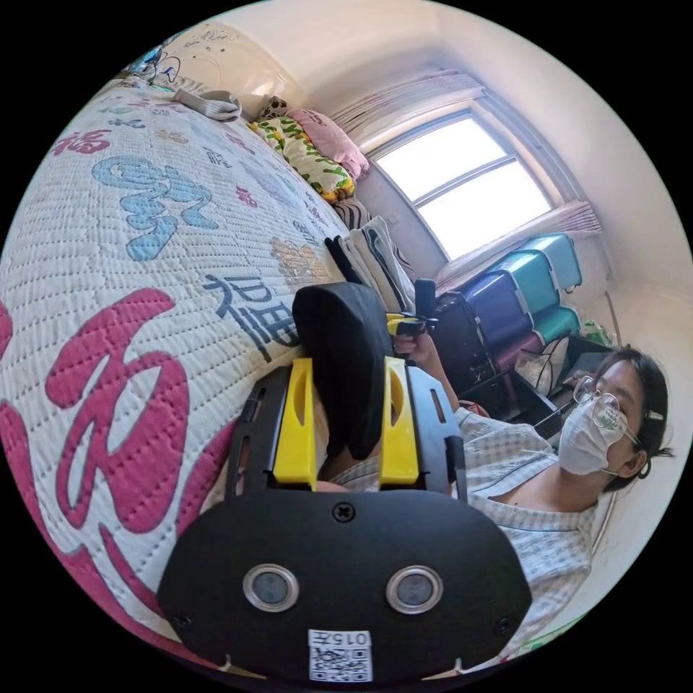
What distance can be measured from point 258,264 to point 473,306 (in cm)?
136.8

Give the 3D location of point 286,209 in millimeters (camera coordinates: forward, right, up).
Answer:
(401, -155, 340)

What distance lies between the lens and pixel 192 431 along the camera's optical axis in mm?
77

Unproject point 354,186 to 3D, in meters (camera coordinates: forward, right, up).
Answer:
(1.425, 0.030, 1.446)

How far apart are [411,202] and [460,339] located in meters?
1.479

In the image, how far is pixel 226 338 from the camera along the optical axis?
128mm

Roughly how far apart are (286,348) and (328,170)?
1.685m

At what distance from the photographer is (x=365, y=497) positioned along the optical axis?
4.8 centimetres

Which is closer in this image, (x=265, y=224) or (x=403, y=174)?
(x=265, y=224)

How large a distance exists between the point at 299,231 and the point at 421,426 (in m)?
0.478

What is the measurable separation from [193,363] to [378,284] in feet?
1.691

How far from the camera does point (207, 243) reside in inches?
6.09

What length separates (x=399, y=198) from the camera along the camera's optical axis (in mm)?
1646

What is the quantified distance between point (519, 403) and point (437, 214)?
1946 mm

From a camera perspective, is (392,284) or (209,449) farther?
(392,284)

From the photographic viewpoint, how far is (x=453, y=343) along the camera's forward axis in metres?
1.251

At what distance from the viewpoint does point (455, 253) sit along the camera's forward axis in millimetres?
1753

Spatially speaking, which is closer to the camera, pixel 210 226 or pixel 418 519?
pixel 418 519

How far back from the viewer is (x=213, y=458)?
0.080 metres

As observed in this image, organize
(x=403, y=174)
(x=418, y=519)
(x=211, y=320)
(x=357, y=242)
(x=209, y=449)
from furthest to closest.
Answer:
(x=403, y=174)
(x=357, y=242)
(x=211, y=320)
(x=209, y=449)
(x=418, y=519)

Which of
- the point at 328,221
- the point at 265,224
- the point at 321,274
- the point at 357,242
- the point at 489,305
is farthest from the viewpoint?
the point at 489,305

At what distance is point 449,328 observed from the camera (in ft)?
4.048

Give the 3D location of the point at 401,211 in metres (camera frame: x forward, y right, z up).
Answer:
(1.679, 0.505, 1.377)
